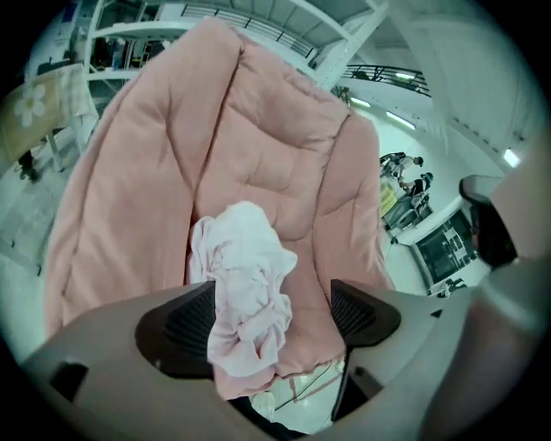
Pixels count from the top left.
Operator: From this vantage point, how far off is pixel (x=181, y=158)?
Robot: 195 mm
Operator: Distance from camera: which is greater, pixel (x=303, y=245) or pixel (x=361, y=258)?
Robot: pixel (x=303, y=245)
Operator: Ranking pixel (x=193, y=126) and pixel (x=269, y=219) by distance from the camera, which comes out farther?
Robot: pixel (x=269, y=219)
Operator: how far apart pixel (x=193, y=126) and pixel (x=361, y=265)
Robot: 480 mm
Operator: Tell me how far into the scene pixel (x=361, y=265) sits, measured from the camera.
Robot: 289 mm
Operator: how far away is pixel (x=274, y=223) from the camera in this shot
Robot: 375 mm
